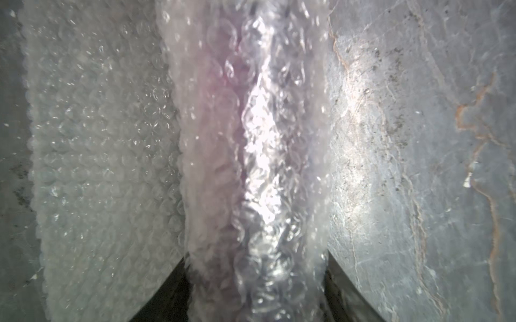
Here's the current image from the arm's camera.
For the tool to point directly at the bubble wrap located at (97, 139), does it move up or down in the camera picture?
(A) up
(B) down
(A) up
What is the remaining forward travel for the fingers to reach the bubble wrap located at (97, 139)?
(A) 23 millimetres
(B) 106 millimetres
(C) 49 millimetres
(C) 49 millimetres
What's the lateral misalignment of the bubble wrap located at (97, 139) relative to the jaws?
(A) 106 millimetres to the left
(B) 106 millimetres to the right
(A) 106 millimetres to the left
